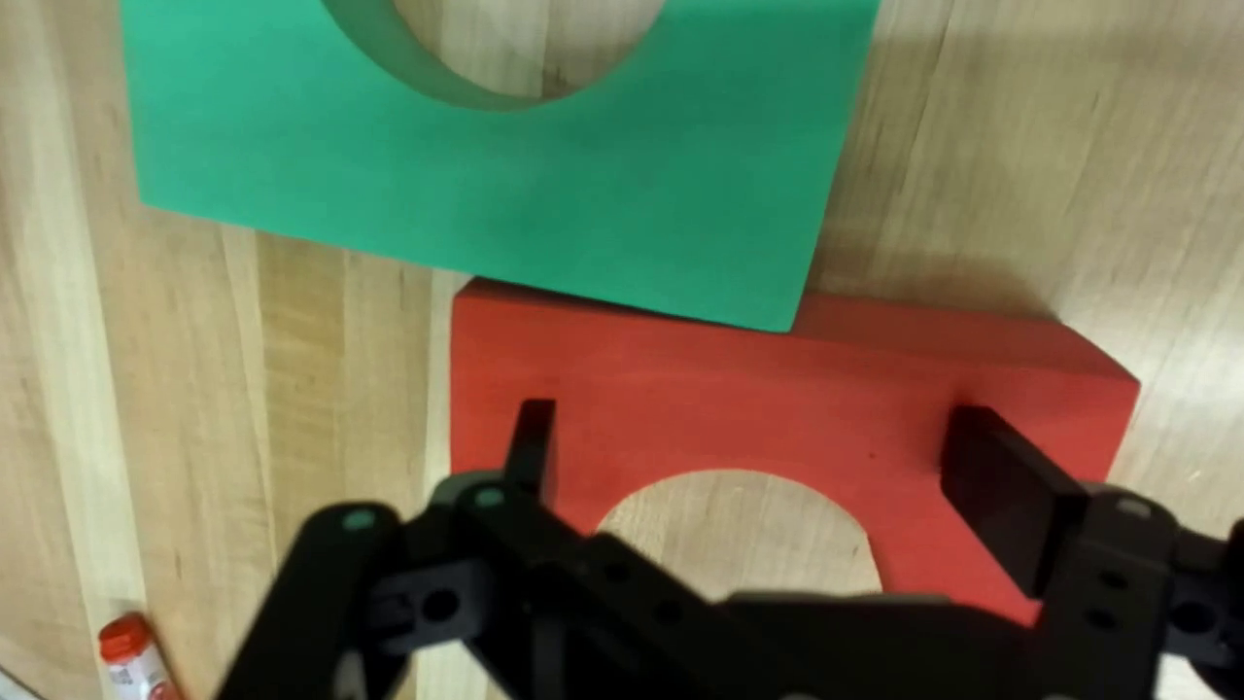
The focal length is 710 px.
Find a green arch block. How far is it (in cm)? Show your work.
Pixel: (628, 192)
Edge pixels: (137, 165), (834, 165)
Span in pixels = 834 - 137 = 697 px
True span: about 14.9 cm
Depth = focal length * true span / span in pixels = 710 * 14.9 / 697 = 15.2 cm
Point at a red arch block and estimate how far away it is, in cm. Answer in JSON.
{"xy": [813, 404], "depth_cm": 16.1}
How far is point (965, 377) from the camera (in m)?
0.154
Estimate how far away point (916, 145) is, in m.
0.171
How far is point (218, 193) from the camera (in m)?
0.157
